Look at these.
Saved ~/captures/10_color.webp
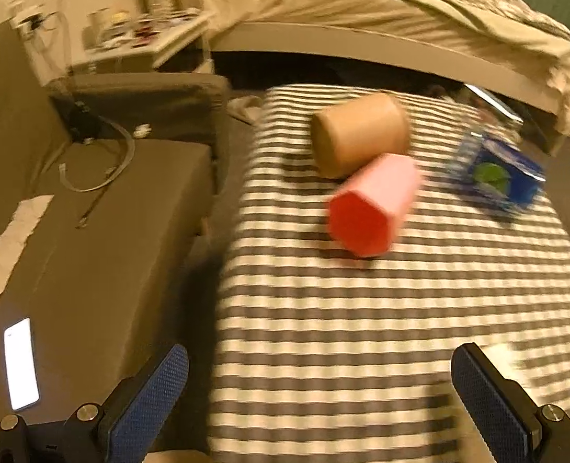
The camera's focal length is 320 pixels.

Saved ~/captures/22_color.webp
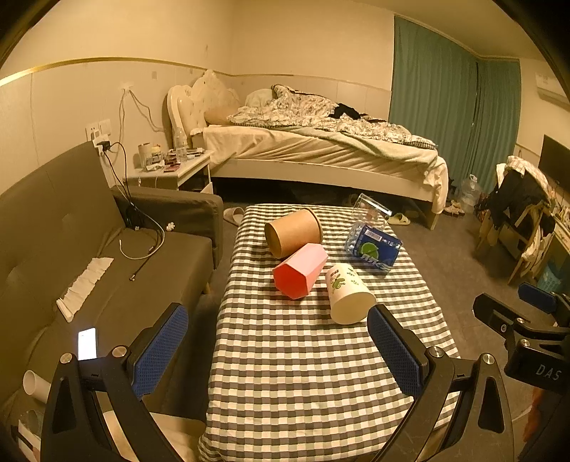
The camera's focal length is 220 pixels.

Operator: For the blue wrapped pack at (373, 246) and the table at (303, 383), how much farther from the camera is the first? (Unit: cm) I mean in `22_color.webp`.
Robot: roughly 15.6 centimeters
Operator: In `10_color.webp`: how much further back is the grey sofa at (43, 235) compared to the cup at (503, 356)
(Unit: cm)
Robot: roughly 34.8 centimeters
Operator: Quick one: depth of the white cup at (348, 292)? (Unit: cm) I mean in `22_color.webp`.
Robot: roughly 28.5 centimeters
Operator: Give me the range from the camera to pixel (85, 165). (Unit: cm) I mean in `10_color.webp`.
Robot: roughly 69.2 centimeters
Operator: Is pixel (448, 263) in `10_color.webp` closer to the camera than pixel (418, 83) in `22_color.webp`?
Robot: yes
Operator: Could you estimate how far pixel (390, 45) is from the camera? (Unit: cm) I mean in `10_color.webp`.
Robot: roughly 113.2 centimeters
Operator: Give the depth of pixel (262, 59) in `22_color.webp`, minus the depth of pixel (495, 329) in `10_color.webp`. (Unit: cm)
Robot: 182.3 centimeters
